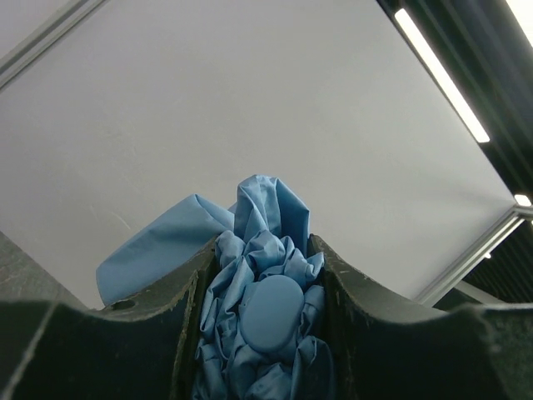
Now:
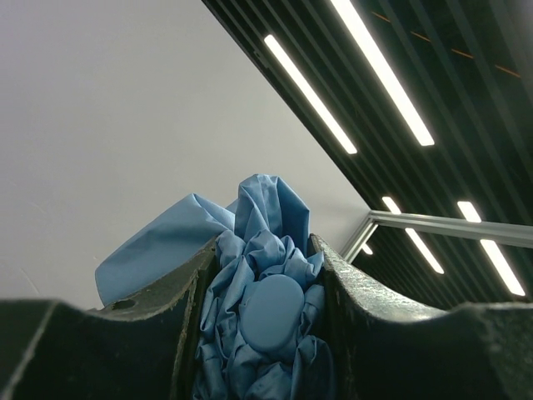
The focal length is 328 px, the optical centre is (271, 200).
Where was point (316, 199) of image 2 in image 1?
[453, 184]
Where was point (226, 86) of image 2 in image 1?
[373, 62]
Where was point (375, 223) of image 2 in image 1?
[520, 218]
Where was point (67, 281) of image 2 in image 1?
hidden
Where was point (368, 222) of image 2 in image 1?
[511, 216]
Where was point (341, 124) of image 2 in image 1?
[474, 108]
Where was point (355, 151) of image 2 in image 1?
[487, 140]
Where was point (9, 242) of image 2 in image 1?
[180, 193]
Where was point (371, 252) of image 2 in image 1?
[488, 255]
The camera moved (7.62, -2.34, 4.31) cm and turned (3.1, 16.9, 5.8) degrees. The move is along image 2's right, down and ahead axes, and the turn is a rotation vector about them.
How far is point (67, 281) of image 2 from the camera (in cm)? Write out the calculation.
Same point in image 1: hidden, so can't triangulate
Depth ≈ 64.0 cm
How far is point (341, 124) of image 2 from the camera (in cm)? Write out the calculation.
Same point in image 1: (474, 108)
Lens distortion: small
Without the rotation = (474, 108) rotated by (-3.1, -16.9, -5.8) degrees = (349, 124)
Shift in x = 349 − 341 = 8 px, too small to triangulate
Depth ≈ 242.2 cm
